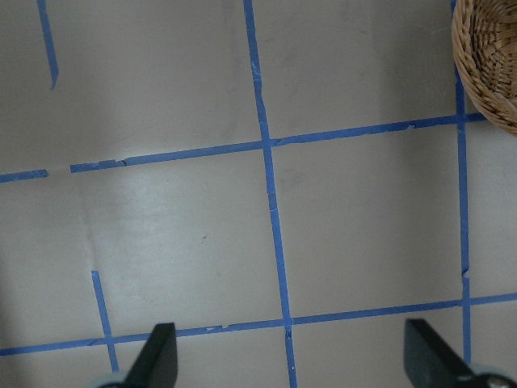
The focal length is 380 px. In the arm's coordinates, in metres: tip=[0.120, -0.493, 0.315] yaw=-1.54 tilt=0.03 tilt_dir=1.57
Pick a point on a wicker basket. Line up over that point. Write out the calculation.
Wicker basket: at (483, 23)
Where the gripper would land: (277, 211)
Error right in the picture ≈ 0.237 m
Error up in the picture ≈ 0.216 m
Picture right, in the arm's axes = (cos(yaw), sin(yaw)) = (cos(-1.54), sin(-1.54)) = (0.031, -1.000)
Picture up, in the arm's axes = (-sin(yaw), cos(yaw)) = (1.000, 0.031)
Move = error right × picture right + error up × picture up = 0.237 × (0.031, -1.000) + 0.216 × (1.000, 0.031) = (0.223, -0.230) m
Target = tip + move = (0.120, -0.493) + (0.223, -0.230) = (0.343, -0.723) m
Length of the move = √(0.223² + (-0.230)²) = 0.320 m
Lined up to begin with (within 0.02 m)? 0.320 ≥ 0.02, so no
